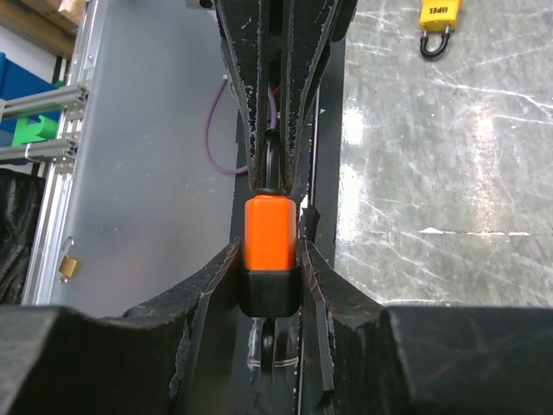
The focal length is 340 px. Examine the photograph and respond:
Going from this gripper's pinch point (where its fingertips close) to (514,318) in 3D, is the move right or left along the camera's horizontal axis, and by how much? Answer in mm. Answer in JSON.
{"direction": "right", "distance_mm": 28}

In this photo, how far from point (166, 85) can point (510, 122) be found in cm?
54.8

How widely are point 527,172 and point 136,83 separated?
0.66 meters

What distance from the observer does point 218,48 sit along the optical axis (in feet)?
1.94

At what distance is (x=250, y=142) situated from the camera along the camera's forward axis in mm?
128

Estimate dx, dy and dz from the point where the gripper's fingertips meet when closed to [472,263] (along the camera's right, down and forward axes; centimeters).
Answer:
(21.7, 4.6, 22.8)

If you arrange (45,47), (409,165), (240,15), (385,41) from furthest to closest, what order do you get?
(45,47), (385,41), (409,165), (240,15)

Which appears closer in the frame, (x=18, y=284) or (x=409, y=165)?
(x=409, y=165)

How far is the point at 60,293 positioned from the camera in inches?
24.45

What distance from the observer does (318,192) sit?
18.57 inches

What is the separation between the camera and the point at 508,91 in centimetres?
40.0

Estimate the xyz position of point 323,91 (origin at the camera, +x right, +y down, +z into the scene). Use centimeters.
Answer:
(6.0, -16.9, 50.1)

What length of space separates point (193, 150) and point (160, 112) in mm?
118

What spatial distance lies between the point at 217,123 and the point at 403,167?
30.3cm

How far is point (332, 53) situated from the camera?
50.7cm

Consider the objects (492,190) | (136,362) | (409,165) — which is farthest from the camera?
(409,165)

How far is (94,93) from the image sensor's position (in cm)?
70.5

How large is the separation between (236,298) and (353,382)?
0.265ft

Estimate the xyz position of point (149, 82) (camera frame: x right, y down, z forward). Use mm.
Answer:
(-255, -235, 645)

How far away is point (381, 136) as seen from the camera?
449 millimetres

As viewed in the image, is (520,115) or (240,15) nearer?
(240,15)

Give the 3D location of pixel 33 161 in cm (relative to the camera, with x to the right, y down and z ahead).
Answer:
(-53.7, -9.6, 72.3)

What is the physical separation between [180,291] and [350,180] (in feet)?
1.27

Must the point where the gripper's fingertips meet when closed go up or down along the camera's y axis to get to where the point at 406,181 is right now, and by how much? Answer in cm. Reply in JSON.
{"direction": "up", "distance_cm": 4.9}

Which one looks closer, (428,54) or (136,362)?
(136,362)

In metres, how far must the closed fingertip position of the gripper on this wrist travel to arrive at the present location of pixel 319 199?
0.33

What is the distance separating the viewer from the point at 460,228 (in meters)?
0.39
